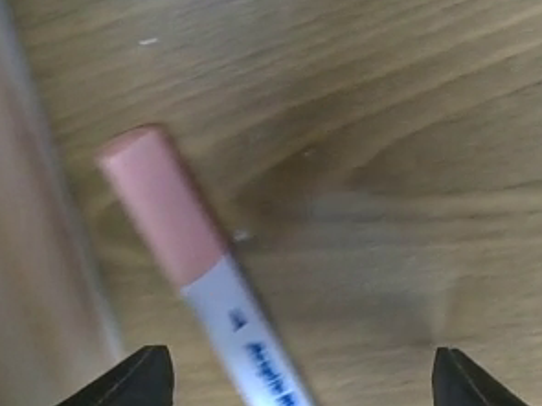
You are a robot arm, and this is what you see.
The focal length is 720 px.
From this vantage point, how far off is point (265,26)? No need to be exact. About 13 cm
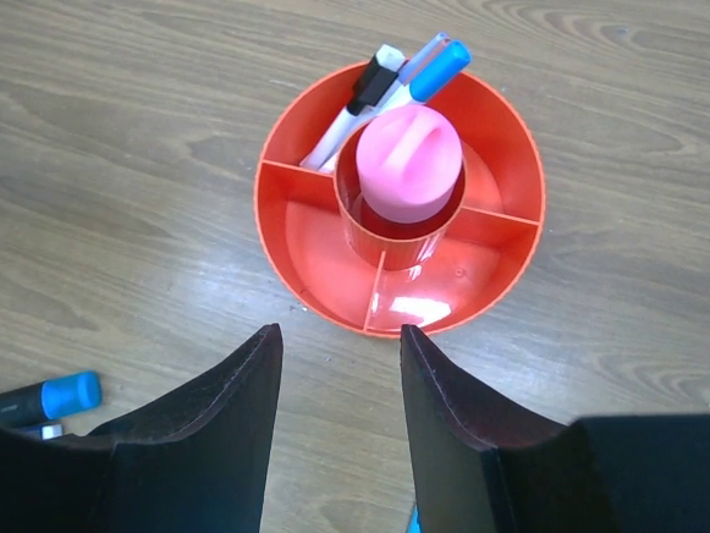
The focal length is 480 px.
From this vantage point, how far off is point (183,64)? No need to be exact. About 38 cm
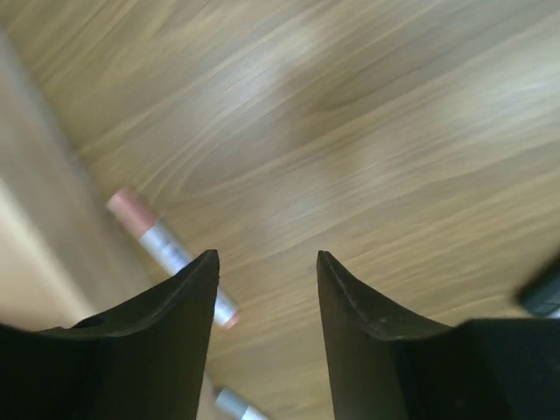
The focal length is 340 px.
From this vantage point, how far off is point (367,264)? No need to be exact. About 22 cm
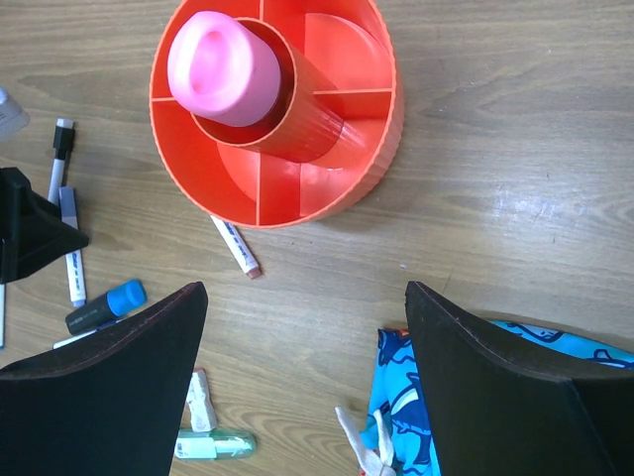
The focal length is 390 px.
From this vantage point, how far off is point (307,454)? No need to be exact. About 33 cm
